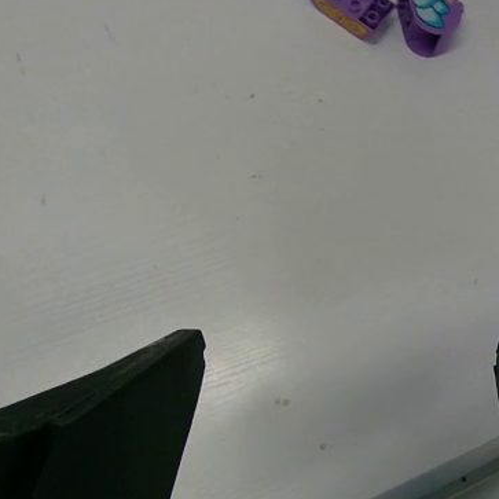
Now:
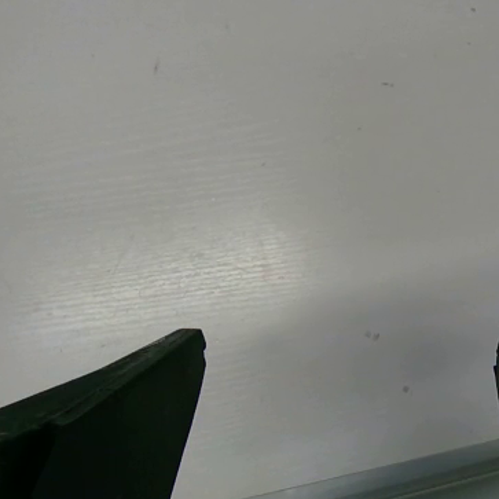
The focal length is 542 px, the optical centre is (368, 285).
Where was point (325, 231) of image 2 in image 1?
[224, 318]
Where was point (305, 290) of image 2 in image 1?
[215, 375]
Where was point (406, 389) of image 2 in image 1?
[326, 448]
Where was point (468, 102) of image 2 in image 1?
[332, 180]
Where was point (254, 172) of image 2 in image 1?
[151, 278]
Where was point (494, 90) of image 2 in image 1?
[353, 166]
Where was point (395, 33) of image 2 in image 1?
[257, 135]
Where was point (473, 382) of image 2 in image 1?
[387, 428]
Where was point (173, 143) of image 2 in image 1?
[72, 266]
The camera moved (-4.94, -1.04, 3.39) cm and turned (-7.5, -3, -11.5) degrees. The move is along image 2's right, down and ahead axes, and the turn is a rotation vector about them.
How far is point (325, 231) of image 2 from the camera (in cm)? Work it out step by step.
Match in image 1: (224, 318)
Lens distortion: small
Corrected for the turn = (224, 318) rotated by (7.5, 3, 11.5) degrees = (257, 221)
Parallax in x = 257 − 325 = -68 px
Pixels from centre = 257 − 368 = -111 px
Depth = (focal length × move right − pixels from centre × move ahead) ÷ parallax = (542 × (-4.94) − (-111) × 3.39) ÷ (-68) = (-2677.48 − (-376.29)) ÷ (-68) = -2301.19 ÷ (-68) = 33.8 cm
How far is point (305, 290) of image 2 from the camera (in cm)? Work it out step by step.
Match in image 1: (215, 375)
Lens distortion: small
Corrected for the turn = (215, 375) rotated by (7.5, 3, 11.5) degrees = (239, 274)
Parallax in x = 239 − 305 = -66 px
Pixels from centre = 239 − 368 = -129 px
Depth = (focal length × move right − pixels from centre × move ahead) ÷ parallax = (542 × (-4.94) − (-129) × 3.39) ÷ (-66) = (-2677.48 − (-437.31)) ÷ (-66) = -2240.17 ÷ (-66) = 33.9 cm
